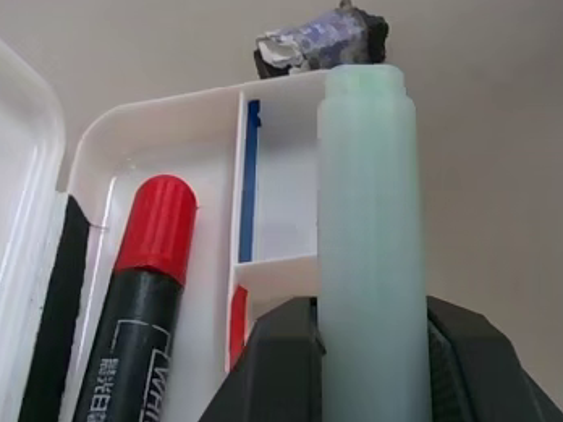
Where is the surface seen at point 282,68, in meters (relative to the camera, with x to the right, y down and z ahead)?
(0.000, -0.042, 0.194)

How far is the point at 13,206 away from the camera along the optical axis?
168 millimetres

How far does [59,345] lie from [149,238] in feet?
0.109

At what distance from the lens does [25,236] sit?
0.536 ft

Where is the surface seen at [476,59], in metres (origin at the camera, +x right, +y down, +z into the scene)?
(0.056, -0.044, 0.185)

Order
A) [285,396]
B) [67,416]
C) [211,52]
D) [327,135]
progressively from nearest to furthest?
[285,396], [327,135], [67,416], [211,52]

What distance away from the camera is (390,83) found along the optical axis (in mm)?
103

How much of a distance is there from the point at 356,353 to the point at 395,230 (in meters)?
0.019

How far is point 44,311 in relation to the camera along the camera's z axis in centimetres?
15.3

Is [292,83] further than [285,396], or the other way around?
[292,83]

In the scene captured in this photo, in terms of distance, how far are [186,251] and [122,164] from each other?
0.163ft

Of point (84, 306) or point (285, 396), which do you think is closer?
point (285, 396)

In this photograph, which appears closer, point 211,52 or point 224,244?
point 224,244

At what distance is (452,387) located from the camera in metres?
0.071

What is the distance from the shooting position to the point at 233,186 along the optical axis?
0.166 m

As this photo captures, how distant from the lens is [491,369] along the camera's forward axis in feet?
0.233

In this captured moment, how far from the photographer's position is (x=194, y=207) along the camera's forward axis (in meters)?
0.173

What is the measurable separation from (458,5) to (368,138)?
0.410 ft

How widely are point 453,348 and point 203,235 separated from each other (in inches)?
4.06

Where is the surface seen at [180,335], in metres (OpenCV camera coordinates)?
(-0.024, 0.030, 0.152)

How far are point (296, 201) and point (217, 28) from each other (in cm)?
9.2

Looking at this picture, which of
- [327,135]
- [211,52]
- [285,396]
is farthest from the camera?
[211,52]

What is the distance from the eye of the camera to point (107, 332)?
0.143 metres
